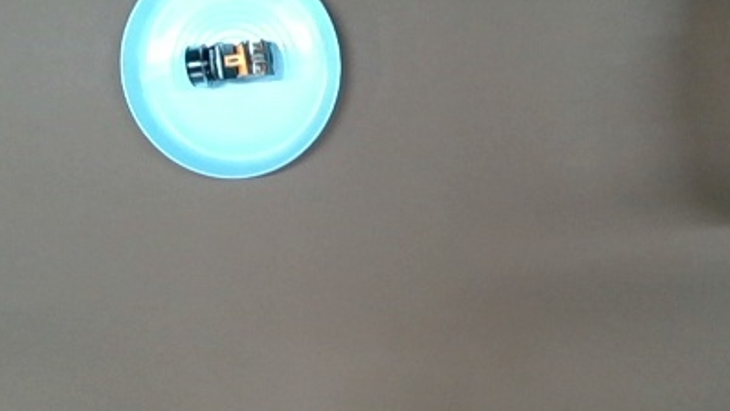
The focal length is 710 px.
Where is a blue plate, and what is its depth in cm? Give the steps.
Pixel: (237, 127)
Edges: (121, 65), (340, 65)
Size in the image = 340 − 121 = 219 px
Real size ≈ 18.4 cm
Distance = focal length × real size / size in the image = 710 × 18.4 / 219 = 59.7 cm
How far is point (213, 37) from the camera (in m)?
0.602
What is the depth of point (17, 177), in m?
0.631
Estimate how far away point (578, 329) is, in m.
0.629
